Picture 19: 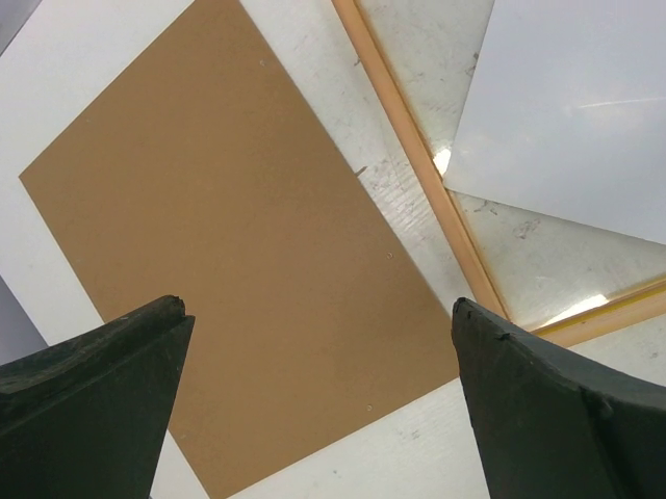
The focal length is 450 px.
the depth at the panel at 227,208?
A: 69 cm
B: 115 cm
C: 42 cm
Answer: C
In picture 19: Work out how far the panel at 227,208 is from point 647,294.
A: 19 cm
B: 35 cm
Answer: B
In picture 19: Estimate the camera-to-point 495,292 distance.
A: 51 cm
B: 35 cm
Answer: B
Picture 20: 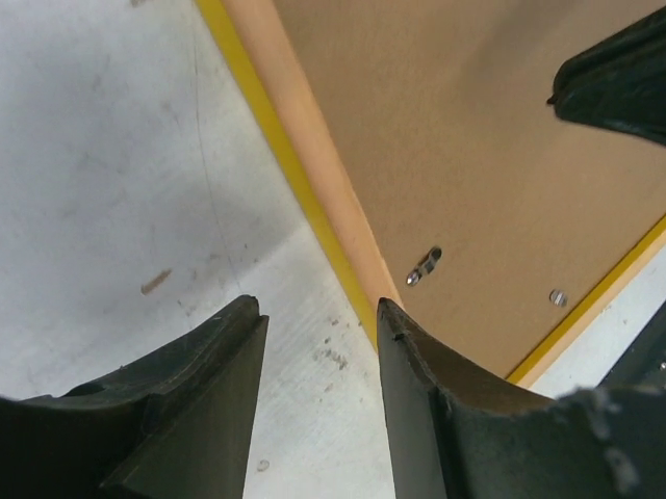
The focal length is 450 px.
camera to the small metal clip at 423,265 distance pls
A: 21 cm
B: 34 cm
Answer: A
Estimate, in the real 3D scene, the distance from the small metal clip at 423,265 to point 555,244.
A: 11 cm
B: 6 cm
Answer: A
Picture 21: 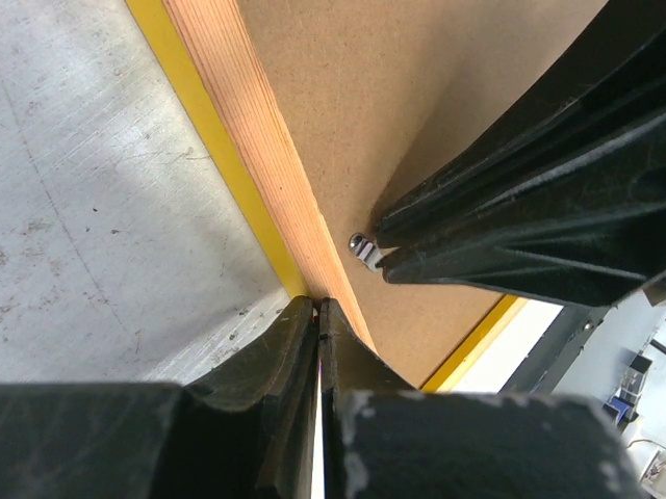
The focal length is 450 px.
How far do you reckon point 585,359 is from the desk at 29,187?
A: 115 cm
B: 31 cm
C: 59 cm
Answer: C
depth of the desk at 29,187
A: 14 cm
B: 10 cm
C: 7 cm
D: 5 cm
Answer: B
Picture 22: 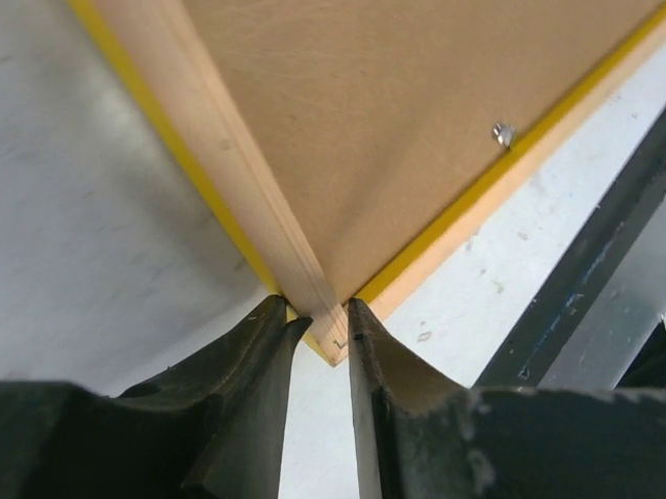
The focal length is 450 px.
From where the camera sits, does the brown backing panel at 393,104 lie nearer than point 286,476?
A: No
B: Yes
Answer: B
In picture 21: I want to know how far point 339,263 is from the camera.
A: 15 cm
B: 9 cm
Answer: A
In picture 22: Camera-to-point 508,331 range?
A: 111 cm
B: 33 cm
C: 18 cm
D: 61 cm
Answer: B
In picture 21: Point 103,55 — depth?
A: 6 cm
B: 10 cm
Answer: B
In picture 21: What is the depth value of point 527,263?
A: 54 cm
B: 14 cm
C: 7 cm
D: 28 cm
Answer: B
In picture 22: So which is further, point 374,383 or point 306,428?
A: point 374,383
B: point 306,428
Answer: B
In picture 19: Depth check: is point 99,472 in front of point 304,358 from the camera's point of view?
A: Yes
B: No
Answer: A
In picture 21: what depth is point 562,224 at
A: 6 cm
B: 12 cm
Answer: B
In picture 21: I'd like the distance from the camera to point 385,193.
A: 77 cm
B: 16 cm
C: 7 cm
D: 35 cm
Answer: B
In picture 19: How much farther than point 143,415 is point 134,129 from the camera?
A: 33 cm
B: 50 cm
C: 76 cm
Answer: A
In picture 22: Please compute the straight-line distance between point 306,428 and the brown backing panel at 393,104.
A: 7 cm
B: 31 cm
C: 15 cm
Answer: C
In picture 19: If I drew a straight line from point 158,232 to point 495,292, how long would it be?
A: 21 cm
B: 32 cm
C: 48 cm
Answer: B
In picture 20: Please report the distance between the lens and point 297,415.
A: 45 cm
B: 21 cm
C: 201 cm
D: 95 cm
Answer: B
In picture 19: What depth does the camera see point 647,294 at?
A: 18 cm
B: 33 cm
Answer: B
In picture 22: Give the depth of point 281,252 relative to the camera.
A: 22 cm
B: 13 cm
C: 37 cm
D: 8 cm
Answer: B
